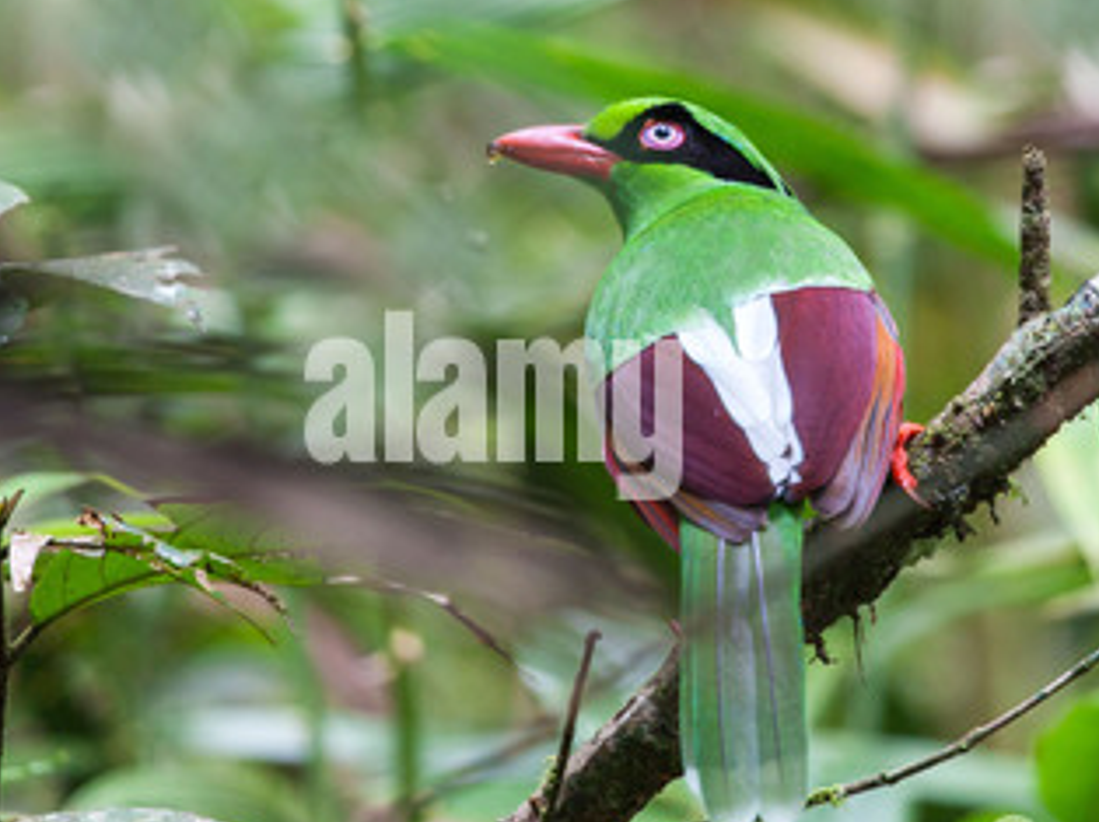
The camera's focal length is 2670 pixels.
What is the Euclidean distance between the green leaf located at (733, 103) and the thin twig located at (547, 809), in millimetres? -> Roughly 387 millimetres
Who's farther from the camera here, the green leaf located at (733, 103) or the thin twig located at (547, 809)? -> The green leaf
